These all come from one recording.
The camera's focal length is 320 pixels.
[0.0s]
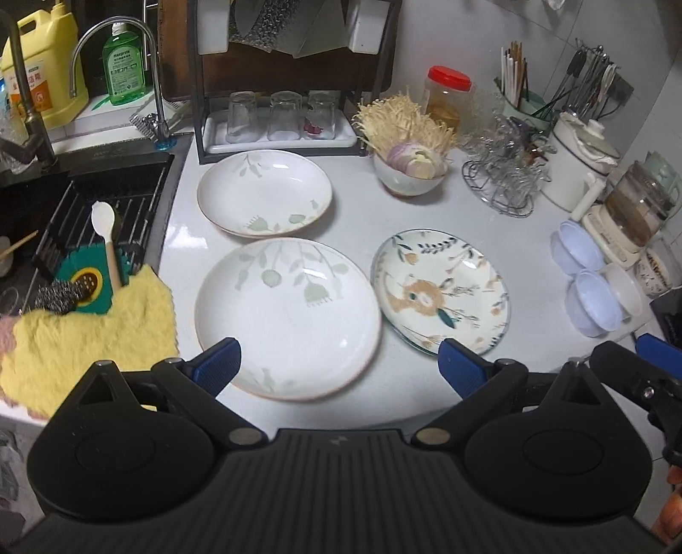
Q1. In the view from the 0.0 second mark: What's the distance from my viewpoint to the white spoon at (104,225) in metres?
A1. 0.435 meters

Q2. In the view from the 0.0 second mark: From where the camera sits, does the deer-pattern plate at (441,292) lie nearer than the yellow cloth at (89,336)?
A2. Nope

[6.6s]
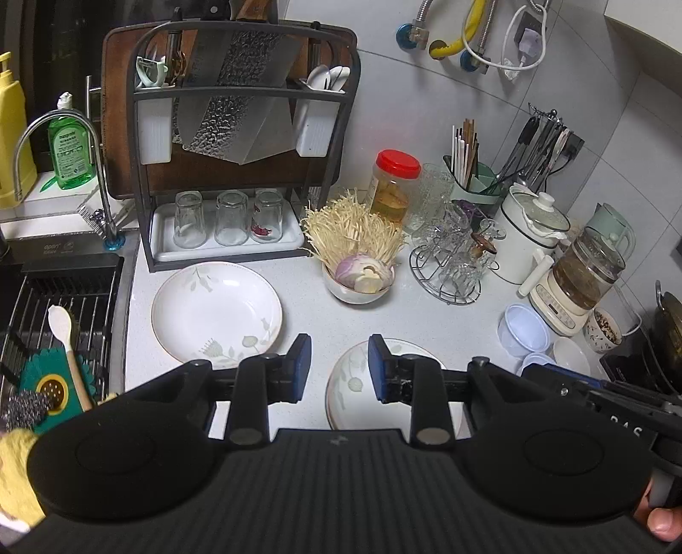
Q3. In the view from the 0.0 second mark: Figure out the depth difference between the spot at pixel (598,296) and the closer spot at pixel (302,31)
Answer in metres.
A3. 0.060 meters

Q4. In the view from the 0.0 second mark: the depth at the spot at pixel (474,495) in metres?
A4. 0.041 meters

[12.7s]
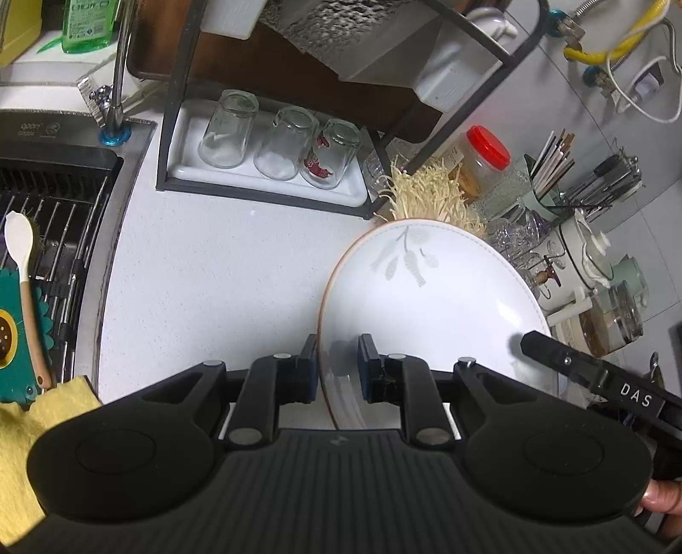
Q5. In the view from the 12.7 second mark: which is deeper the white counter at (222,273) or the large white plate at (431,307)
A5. The white counter

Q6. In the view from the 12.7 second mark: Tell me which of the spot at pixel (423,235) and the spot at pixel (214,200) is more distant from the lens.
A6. The spot at pixel (214,200)

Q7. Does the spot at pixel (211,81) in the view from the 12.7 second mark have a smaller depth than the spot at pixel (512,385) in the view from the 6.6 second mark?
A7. Nope

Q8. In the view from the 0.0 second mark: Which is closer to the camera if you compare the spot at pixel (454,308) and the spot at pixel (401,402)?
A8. The spot at pixel (401,402)

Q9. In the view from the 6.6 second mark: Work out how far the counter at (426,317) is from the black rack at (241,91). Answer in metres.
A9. 0.458 meters

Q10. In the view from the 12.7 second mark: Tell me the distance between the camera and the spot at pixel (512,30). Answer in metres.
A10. 0.225 meters

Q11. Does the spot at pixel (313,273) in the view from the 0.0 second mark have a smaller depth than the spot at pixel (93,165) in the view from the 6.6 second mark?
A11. Yep

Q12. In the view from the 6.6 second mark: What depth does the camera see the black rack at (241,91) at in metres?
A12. 0.327 meters

